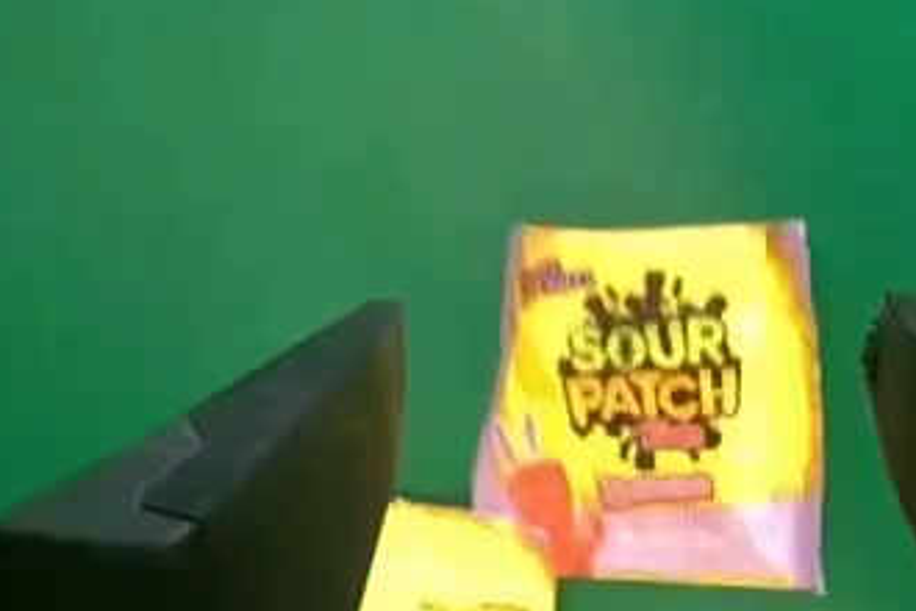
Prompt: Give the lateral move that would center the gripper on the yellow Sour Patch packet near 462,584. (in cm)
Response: 3.3 centimetres to the left

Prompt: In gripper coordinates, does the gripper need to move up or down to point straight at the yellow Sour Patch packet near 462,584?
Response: down

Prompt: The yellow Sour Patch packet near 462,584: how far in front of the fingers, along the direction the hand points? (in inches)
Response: 2.5 inches

